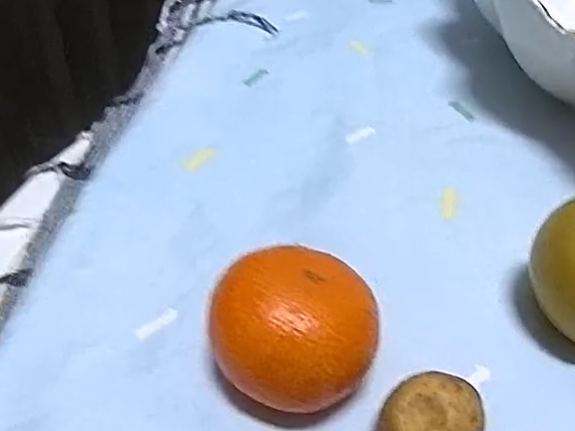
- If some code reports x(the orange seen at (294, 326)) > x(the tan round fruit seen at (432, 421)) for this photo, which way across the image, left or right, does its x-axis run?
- Left.
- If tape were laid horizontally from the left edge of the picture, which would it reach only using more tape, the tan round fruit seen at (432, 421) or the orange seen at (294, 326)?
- The tan round fruit.
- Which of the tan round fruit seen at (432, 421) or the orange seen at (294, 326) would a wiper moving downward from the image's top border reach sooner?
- The orange.
